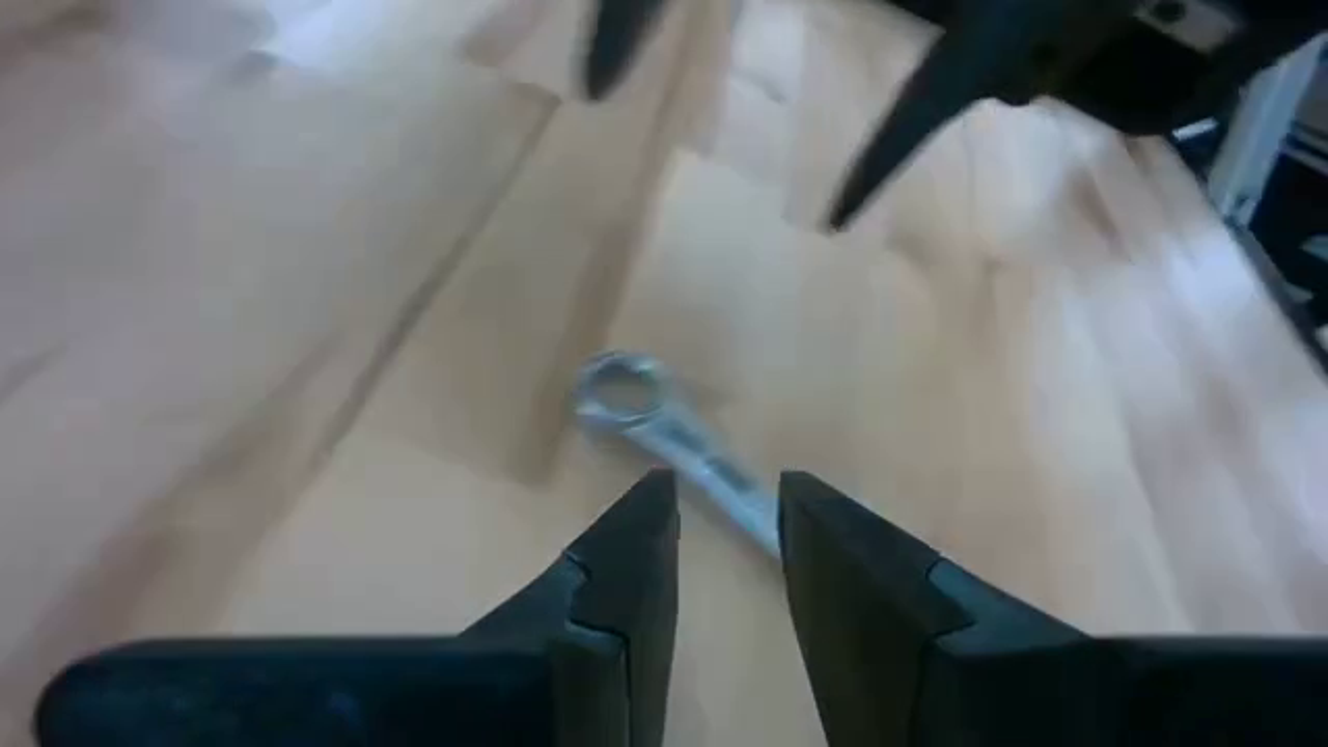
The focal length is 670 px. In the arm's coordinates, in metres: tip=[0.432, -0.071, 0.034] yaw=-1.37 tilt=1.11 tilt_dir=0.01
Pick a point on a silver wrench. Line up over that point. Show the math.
Silver wrench: pixel (629, 401)
Going straight down, the gripper lands at: (651, 596)
Offset right in the image ≈ -0.007 m
Offset up in the image ≈ 0.048 m
Image right, in the arm's axes = (cos(yaw), sin(yaw)) = (cos(-1.37), sin(-1.37)) = (0.199, -0.980)
Image up, in the arm's axes = (-sin(yaw), cos(yaw)) = (0.980, 0.199)
Move = offset right * image right + offset up * image up = -0.007 * (0.199, -0.980) + 0.048 * (0.980, 0.199) = (0.046, 0.016) m
Target = tip + move = (0.432, -0.071) + (0.046, 0.016) = (0.478, -0.055) m
Length of the move = sqrt(0.046^2 + 0.016^2) = 0.049 m
Lined up before moving (within 0.02 m)? 0.049 >= 0.02, so no
